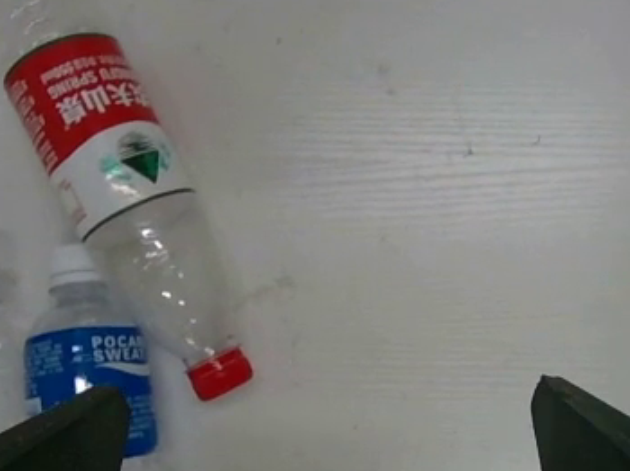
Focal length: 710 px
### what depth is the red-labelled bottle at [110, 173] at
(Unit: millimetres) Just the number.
351

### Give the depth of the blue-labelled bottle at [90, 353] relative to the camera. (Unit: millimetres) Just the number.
357

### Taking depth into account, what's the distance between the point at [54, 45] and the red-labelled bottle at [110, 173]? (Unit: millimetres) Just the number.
68

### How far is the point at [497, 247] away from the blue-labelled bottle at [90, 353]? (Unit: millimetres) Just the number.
224

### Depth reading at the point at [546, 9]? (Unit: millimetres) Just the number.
403

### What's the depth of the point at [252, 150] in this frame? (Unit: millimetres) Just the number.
411

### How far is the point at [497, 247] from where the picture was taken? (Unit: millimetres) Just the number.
396

